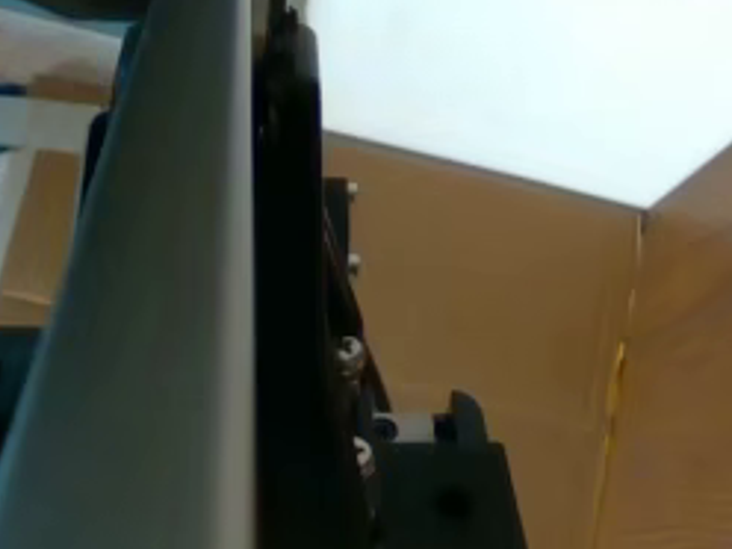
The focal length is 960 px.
Between the spot at pixel (659, 512) and the spot at pixel (518, 190), how much farther out is the latter? Give it in inches. -> About 7.5 inches.
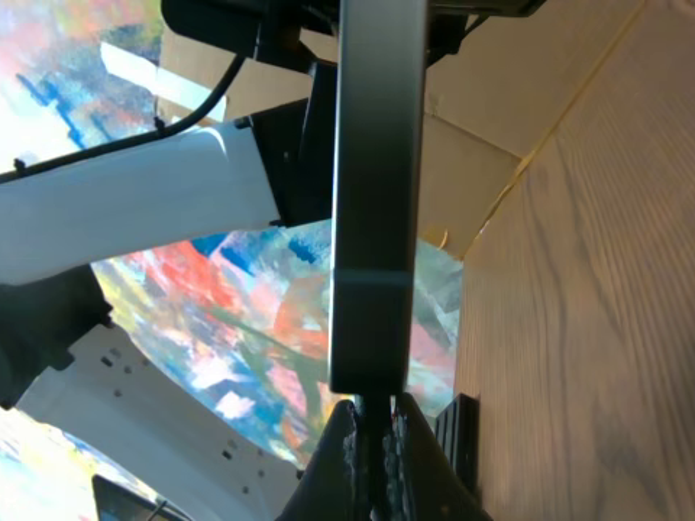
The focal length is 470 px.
Between the spot at pixel (371, 129) and the spot at pixel (475, 453), how much farther out is the latter? Give it in inches. -> About 15.4 inches.
